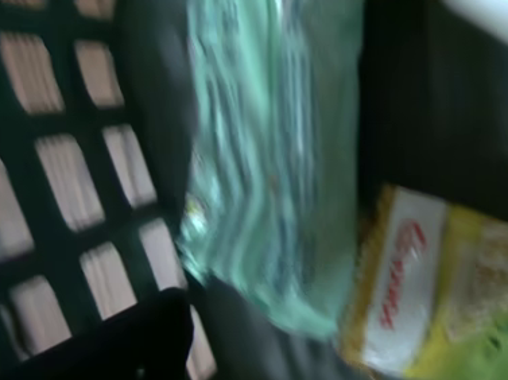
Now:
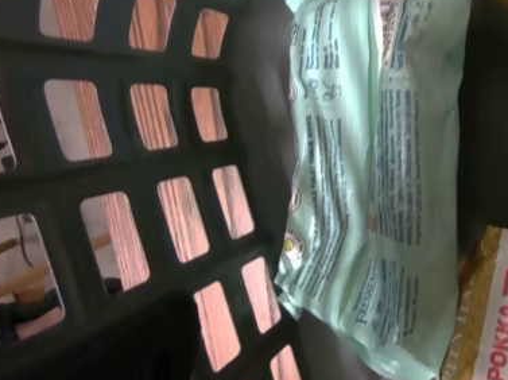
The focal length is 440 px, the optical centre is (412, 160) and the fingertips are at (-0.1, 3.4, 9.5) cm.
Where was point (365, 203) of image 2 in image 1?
[267, 167]
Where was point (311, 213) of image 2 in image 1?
[215, 178]
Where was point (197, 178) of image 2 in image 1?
[87, 141]
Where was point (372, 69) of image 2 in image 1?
[271, 34]
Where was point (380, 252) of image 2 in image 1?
[281, 213]
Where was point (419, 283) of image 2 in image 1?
[317, 241]
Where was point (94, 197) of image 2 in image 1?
out of view
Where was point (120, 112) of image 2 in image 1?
out of view
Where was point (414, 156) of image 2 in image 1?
[310, 120]
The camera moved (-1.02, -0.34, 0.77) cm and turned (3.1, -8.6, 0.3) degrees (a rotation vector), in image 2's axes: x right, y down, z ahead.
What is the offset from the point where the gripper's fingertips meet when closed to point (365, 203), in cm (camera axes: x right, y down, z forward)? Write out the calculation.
Same point in image 1: (267, 167)
Lens distortion: small
With the camera's turn undone = (267, 167) rotated by (-3.1, 8.6, -0.3) degrees = (337, 191)
Disparity in x = 337 - 365 = -28 px
Pixels from centre = 337 - 412 = -75 px
Depth = (focal length × move right - pixels from centre × move ahead) / disparity = (440 × (-1.02) - (-75) × 0.77) / (-28) = (-448.8 - (-57.75)) / (-28) = -391.05 / (-28) = 14.0 cm
Right of the camera = (x - centre x) × depth / focal length = (365 - 412) × 14.0 / 440 = -1.5 cm
Down from the camera = (y - centre y) × depth / focal length = (203 - 160) × 14.0 / 440 = 1.4 cm
From the fingertips = (right, down, depth) - fingertips = (-1.5, 1.4, 14.0) - (-0.1, 3.4, 9.5) = (-1.4, -2.0, 4.5) cm
Between the fingers? no
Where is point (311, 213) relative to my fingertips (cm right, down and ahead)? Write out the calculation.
Same point in image 1: (215, 178)
Lens distortion: small
With the camera's turn undone = (215, 178) rotated by (-3.1, 8.6, -0.3) degrees = (289, 201)
Disparity in x = 289 - 311 = -22 px
Pixels from centre = 289 - 412 = -123 px
Depth = (focal length × move right - pixels from centre × move ahead) / disparity = (440 × (-1.02) - (-123) × 0.77) / (-22) = (-448.8 - (-94.71)) / (-22) = -354.09 / (-22) = 16.1 cm
Right of the camera = (x - centre x) × depth / focal length = (311 - 412) × 16.1 / 440 = -3.7 cm
Down from the camera = (y - centre y) × depth / focal length = (213 - 160) × 16.1 / 440 = 1.9 cm
From the fingertips = (right, down, depth) - fingertips = (-3.7, 1.9, 16.1) - (-0.1, 3.4, 9.5) = (-3.6, -1.5, 6.6) cm
Between the fingers? no
